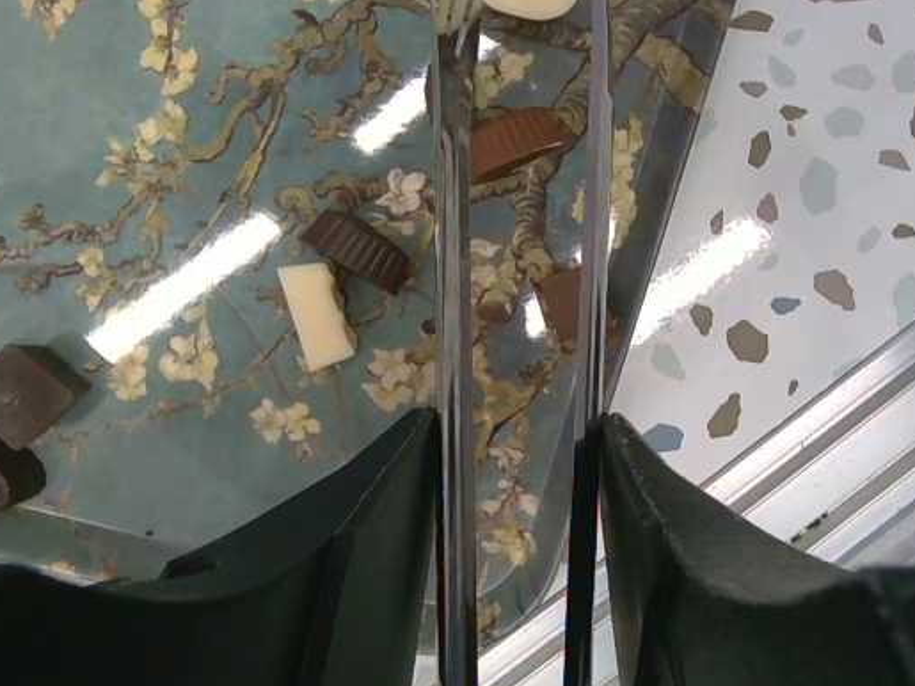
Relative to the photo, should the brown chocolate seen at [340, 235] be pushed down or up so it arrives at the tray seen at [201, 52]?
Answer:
Up
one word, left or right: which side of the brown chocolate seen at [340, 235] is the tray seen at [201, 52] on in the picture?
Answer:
Left
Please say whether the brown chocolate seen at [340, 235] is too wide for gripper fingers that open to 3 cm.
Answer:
No
